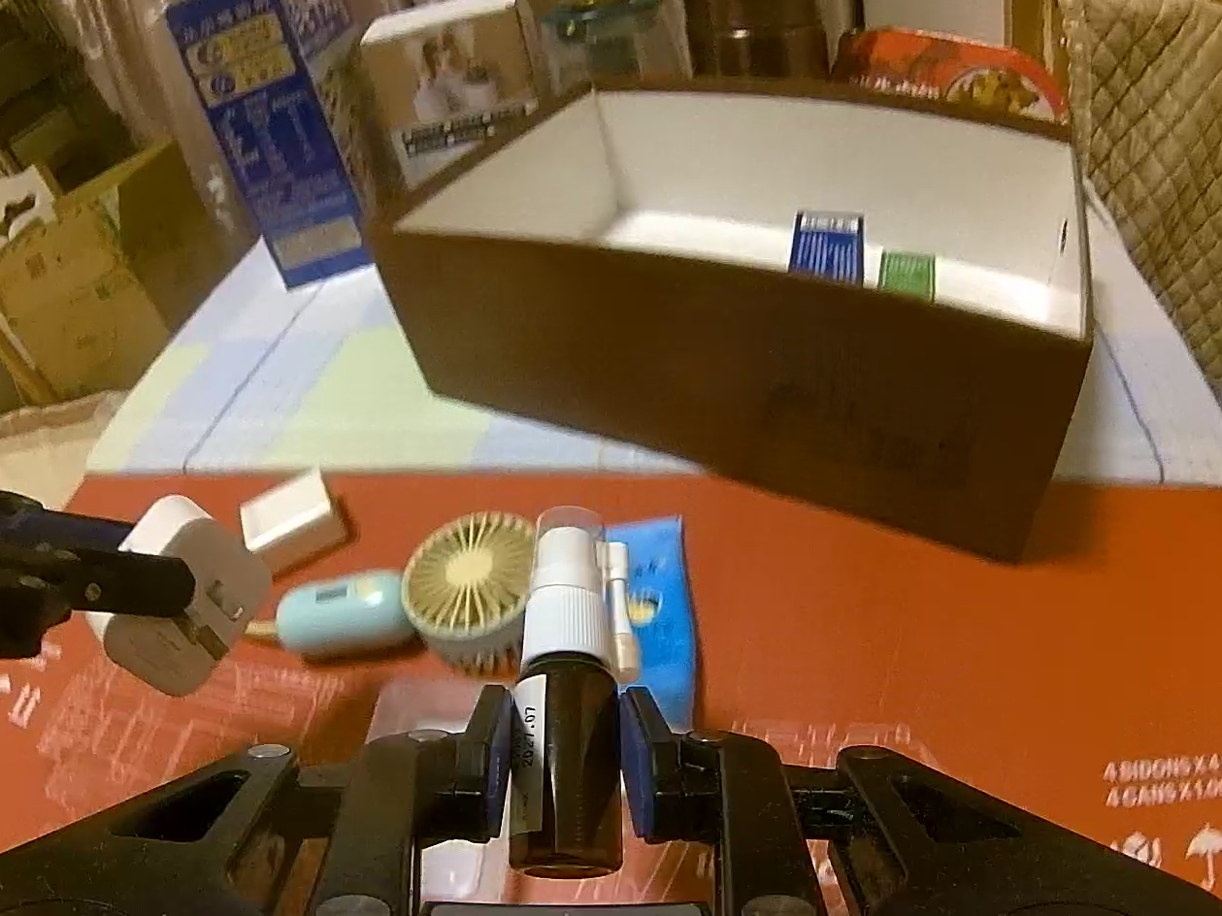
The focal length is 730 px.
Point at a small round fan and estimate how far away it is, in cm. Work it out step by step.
Location: (467, 579)
Edges: (453, 664), (475, 514)
Size in pixels = √((475 − 453)² + (664 − 514)²) = 152 px
Real size ≈ 6.6 cm
Distance from the camera = focal length × real size ÷ size in pixels = 730 × 6.6 ÷ 152 = 31.7 cm
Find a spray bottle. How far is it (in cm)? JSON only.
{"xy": [579, 645], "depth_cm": 14.1}
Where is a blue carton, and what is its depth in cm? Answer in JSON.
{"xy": [267, 45], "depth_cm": 41.4}
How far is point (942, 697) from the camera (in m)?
0.247
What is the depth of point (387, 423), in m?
0.427
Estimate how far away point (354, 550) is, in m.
0.366
